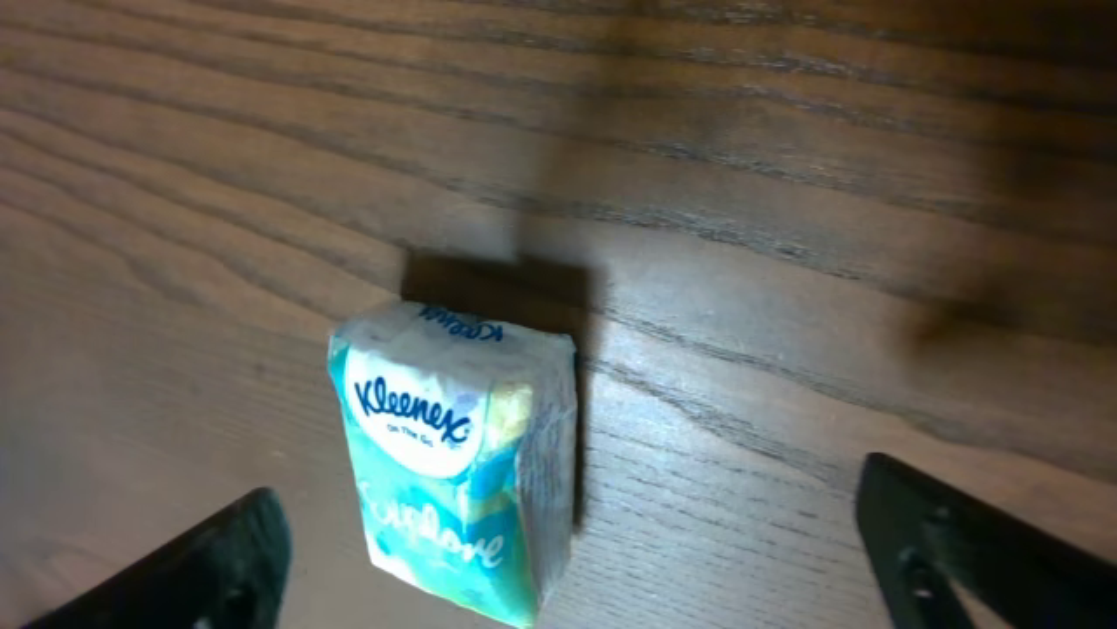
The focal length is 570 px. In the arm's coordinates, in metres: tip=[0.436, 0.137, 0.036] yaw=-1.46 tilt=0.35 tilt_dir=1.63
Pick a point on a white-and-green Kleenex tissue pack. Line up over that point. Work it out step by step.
White-and-green Kleenex tissue pack: pixel (451, 381)
Spot straight below the gripper: (619, 388)
Error right in the picture ≈ -0.027 m
Error up in the picture ≈ 0.013 m
Picture right, in the arm's axes = (cos(yaw), sin(yaw)) = (cos(-1.46), sin(-1.46)) = (0.111, -0.994)
Picture up, in the arm's axes = (-sin(yaw), cos(yaw)) = (0.994, 0.111)
Move = error right × picture right + error up × picture up = -0.027 × (0.111, -0.994) + 0.013 × (0.994, 0.111) = (0.010, 0.028) m
Target = tip + move = (0.436, 0.137) + (0.010, 0.028) = (0.446, 0.165) m
Length of the move = √(0.010² + 0.028²) = 0.030 m
Lined up already (within 0.02 m)? 0.030 ≥ 0.02, so no
